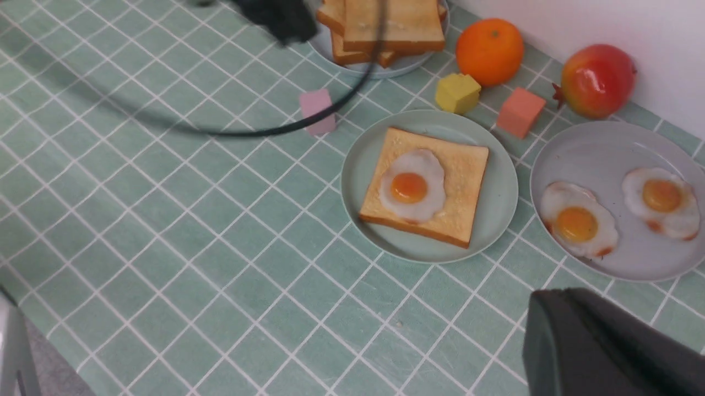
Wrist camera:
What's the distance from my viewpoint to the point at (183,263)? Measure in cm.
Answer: 51.5 centimetres.
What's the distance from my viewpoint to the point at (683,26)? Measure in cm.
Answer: 49.3 centimetres.
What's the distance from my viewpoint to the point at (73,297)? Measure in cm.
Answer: 50.1 centimetres.
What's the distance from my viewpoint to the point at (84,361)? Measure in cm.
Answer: 47.2 centimetres.
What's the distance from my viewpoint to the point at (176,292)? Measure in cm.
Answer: 50.1 centimetres.
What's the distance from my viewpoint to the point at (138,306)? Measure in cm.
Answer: 49.6 centimetres.
